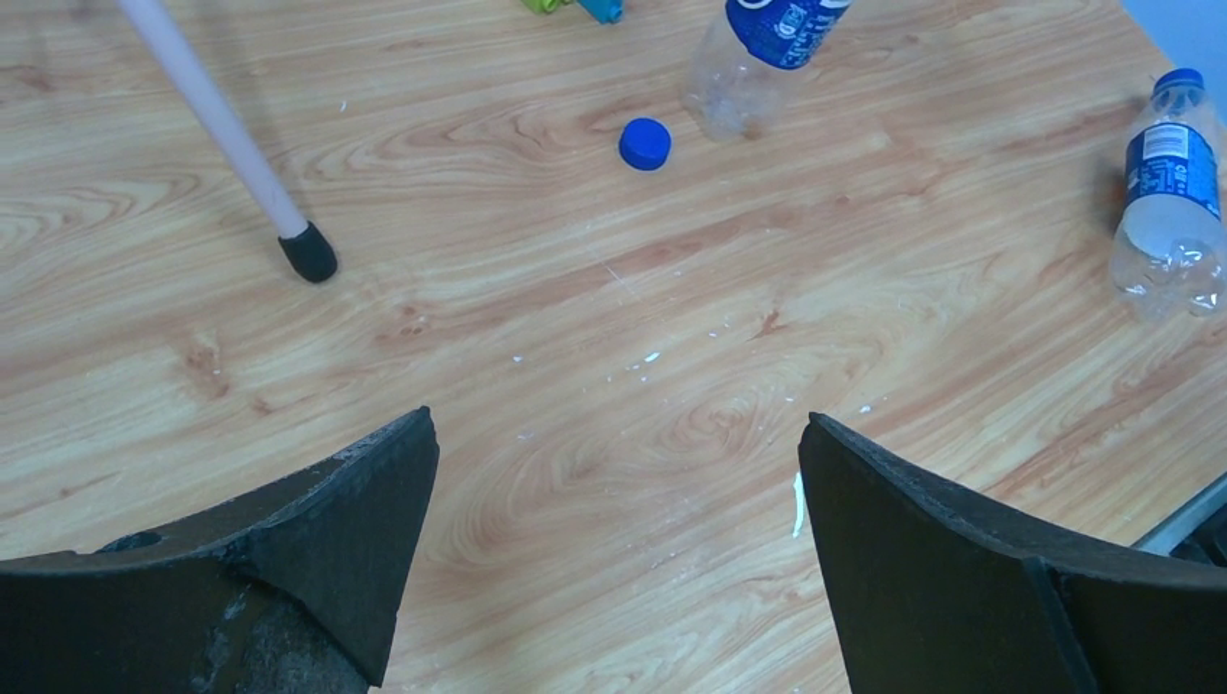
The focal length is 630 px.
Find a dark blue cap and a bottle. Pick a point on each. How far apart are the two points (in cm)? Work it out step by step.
Dark blue cap: at (646, 143), depth ≈ 36.5 cm
Bottle: at (1169, 245), depth ≈ 39.5 cm
Offset across the image ≈ 34.0 cm
Depth offset = 39.5 - 36.5 = 3.0 cm
Total distance = √(offset across the image² + depth offset²) = √(34.0² + 3.0²) = 34.1 cm
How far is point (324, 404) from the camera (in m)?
0.285
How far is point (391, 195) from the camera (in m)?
0.330
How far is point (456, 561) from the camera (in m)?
0.274
